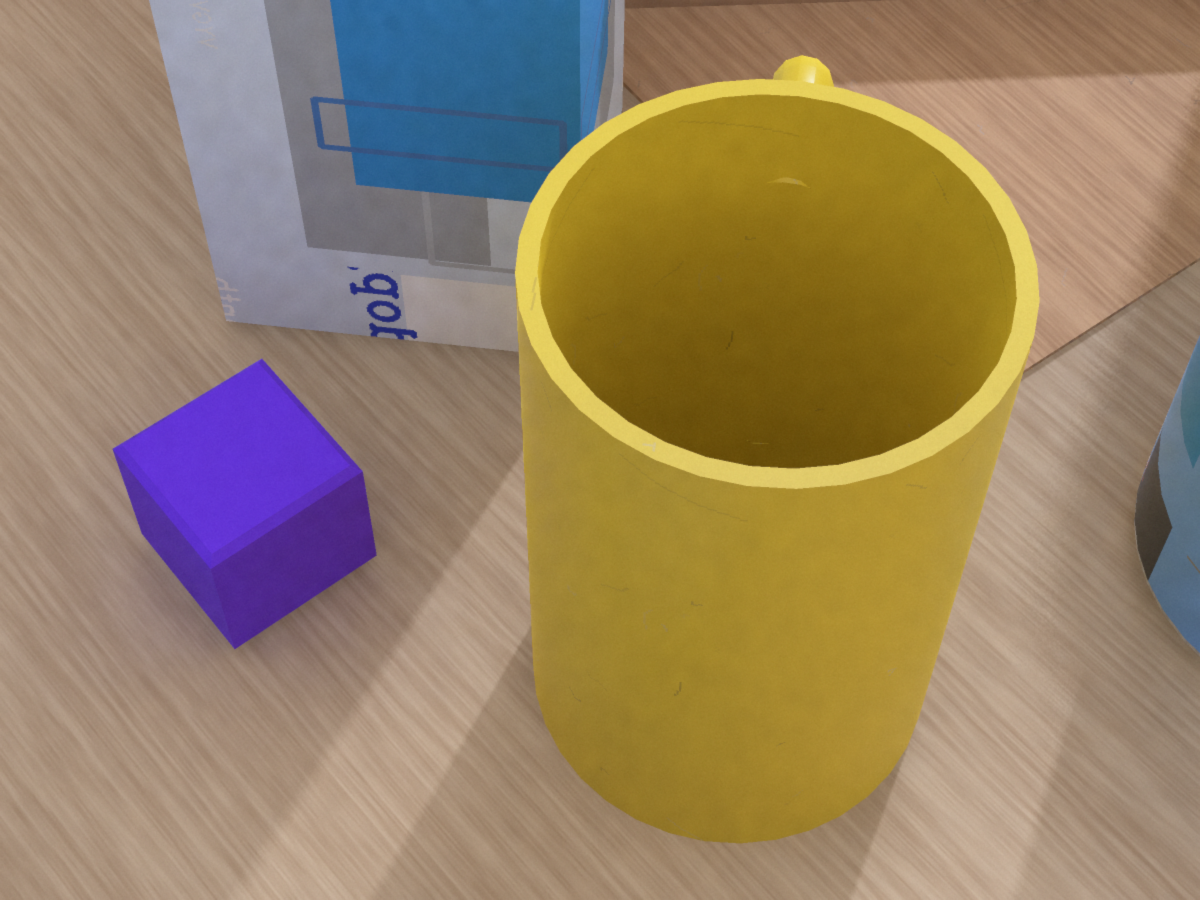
Measure the straight-line distance from the cube seen at (248, 501) to the mug seen at (758, 350). Tell me briefly. -> Roughly 9.0 centimeters.
I'm wondering how far the spot at (529, 263) is from the spot at (534, 602). Tell me briefly. -> It's about 7.6 centimeters.
From where the camera is, is the spot at (529, 263) the more distant one compared to the mug seen at (758, 350)? True or false? -> false
Does the camera see the cube seen at (248, 501) at a greater distance than the spot at (860, 461)? True or false? -> true
